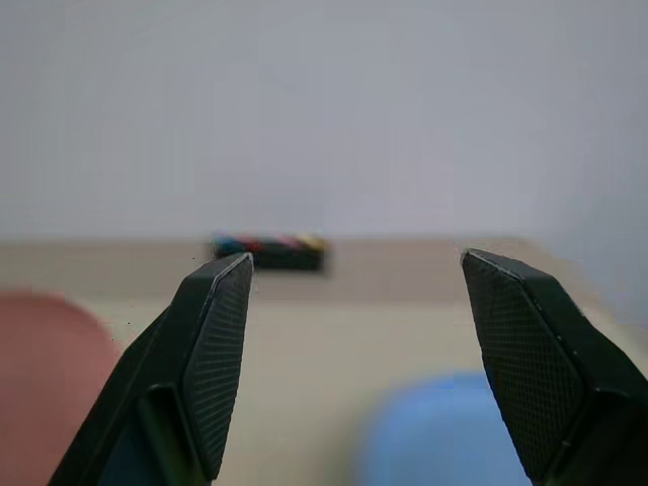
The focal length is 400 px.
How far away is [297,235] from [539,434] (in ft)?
1.85

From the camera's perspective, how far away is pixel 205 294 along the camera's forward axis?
0.07m

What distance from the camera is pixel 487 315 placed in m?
0.09

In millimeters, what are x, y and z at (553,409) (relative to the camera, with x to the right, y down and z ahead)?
(38, 27, 64)

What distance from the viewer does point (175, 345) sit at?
0.202 feet

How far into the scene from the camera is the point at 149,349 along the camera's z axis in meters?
0.06

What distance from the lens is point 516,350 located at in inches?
2.94

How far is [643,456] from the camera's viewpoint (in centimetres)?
5.5

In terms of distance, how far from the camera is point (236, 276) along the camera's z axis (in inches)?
3.39

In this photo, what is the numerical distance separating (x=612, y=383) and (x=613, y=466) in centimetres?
1.3

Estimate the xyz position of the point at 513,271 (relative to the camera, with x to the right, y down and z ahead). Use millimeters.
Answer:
(39, 6, 79)

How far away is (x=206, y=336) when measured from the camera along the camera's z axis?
0.07m

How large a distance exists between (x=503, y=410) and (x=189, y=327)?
0.06 metres

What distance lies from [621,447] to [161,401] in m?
0.07

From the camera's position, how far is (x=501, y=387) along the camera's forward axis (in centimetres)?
8.1

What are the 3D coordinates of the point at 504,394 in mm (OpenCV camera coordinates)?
(38, 30, 79)
